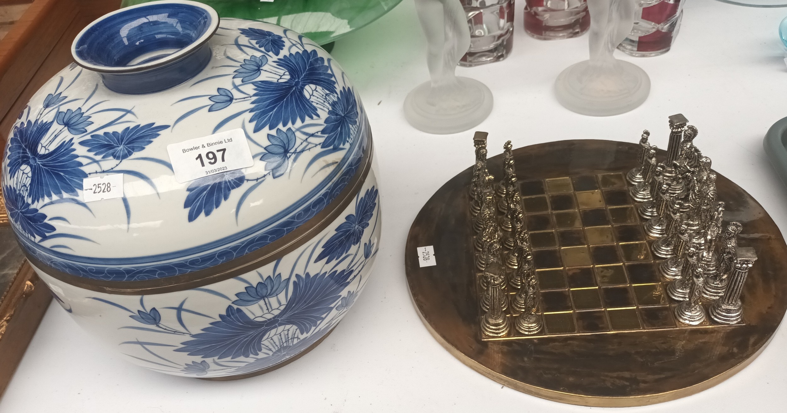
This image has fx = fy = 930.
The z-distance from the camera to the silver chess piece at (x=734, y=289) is 67.3cm.
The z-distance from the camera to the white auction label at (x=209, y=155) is 57.9cm.
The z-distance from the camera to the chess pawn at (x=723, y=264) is 69.8cm.
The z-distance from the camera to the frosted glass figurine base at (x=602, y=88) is 92.3cm.
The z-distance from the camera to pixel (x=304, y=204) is 59.9cm.
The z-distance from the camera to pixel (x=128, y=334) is 61.9cm.
